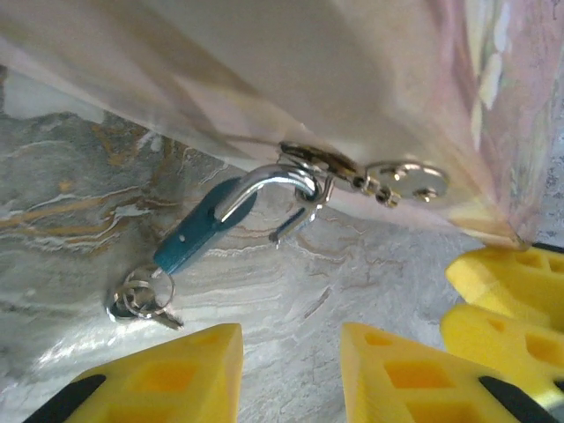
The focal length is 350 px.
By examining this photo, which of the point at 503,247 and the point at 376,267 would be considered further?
the point at 376,267

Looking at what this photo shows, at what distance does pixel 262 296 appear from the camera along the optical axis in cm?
15.2

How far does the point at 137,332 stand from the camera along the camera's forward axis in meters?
0.11

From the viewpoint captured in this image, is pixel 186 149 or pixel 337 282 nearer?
pixel 186 149

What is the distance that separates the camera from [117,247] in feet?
0.34

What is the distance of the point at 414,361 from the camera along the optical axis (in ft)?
0.23

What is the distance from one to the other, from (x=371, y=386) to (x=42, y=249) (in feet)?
0.28

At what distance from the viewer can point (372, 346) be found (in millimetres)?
75

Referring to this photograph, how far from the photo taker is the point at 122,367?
6.6cm

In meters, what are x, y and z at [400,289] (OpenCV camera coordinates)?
(0.089, 0.060, 0.268)

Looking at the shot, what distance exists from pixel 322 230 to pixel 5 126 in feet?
0.44

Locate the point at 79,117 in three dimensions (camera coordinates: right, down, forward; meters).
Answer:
(-0.054, -0.025, 0.090)

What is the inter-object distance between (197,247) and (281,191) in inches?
2.51

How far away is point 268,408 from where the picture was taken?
0.17 meters

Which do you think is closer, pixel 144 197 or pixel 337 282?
pixel 144 197

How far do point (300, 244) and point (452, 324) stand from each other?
7.3cm

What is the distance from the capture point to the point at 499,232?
0.390 ft
